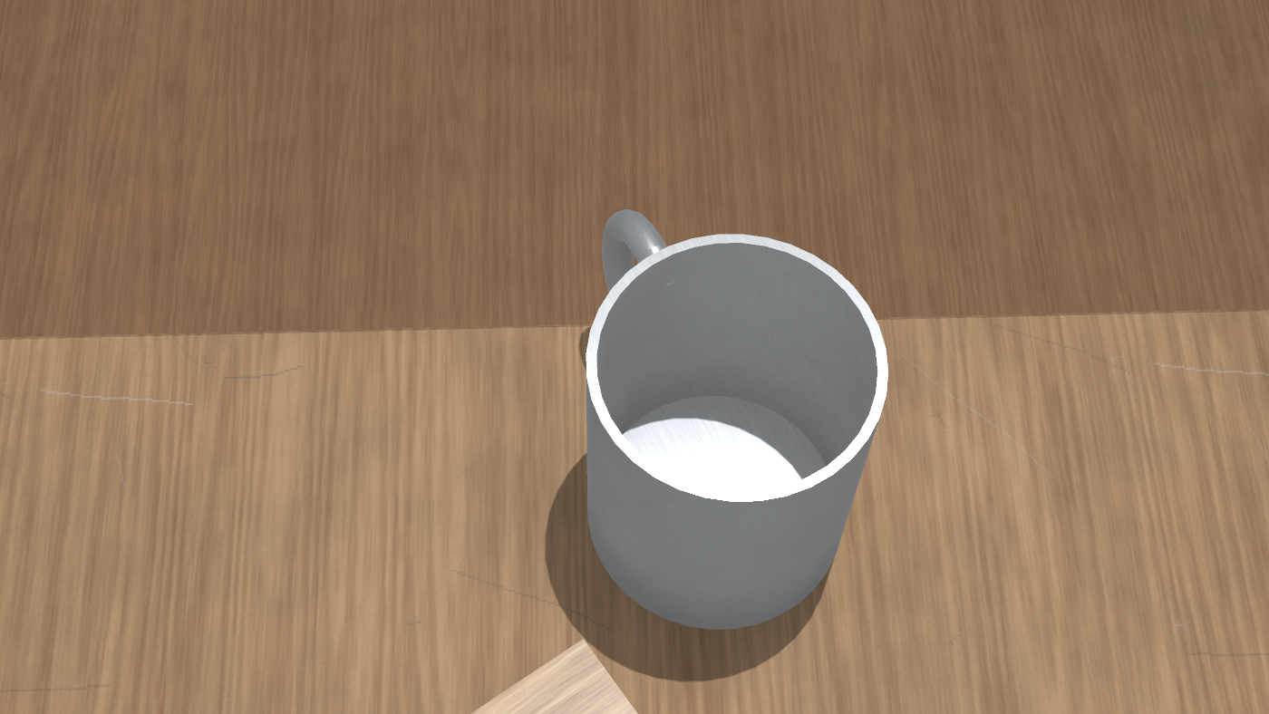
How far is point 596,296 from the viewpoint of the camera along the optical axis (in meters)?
1.544

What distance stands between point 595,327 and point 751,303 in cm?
6.4

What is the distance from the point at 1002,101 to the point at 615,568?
46.35 inches

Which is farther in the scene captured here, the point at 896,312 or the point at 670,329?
the point at 896,312

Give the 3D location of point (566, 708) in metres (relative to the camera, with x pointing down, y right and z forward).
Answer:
(0.100, -0.019, 0.509)

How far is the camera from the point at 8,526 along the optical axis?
22.86 inches

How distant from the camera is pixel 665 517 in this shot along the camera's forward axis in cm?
50.1

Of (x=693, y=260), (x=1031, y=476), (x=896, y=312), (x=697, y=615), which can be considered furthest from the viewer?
(x=896, y=312)

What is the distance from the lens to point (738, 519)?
0.490 metres

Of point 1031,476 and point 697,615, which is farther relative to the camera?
point 1031,476

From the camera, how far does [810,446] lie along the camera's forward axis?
59.5cm

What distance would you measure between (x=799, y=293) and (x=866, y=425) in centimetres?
5.7

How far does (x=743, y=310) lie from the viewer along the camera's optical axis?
0.551m

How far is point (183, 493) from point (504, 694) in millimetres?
144

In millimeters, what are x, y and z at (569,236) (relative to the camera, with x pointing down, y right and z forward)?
(-105, -57, 1571)

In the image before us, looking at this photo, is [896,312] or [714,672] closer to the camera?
[714,672]

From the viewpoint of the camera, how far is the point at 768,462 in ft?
1.943

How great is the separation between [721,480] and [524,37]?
3.753 feet

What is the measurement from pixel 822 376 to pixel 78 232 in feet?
3.772

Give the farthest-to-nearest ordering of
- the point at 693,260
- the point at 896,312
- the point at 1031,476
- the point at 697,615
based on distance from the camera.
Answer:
1. the point at 896,312
2. the point at 1031,476
3. the point at 697,615
4. the point at 693,260

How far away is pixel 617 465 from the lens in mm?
496

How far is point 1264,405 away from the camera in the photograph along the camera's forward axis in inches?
24.03

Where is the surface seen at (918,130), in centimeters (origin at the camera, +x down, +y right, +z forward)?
(-20.7, 25.9, 163.3)
